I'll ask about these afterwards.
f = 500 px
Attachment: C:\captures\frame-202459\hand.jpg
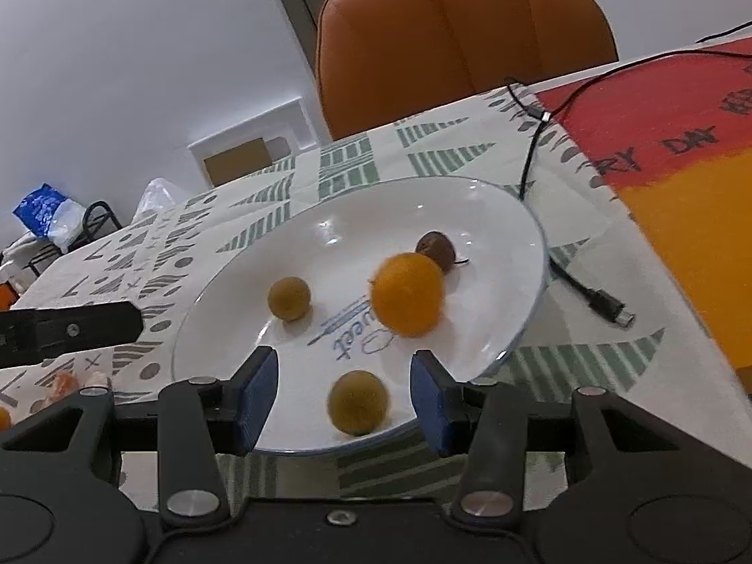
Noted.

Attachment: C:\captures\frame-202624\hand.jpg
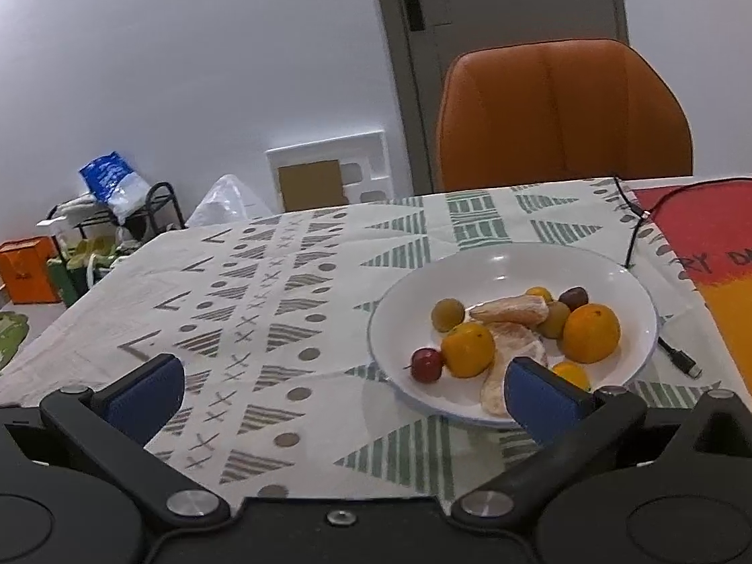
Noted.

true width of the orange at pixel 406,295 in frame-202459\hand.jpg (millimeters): 36
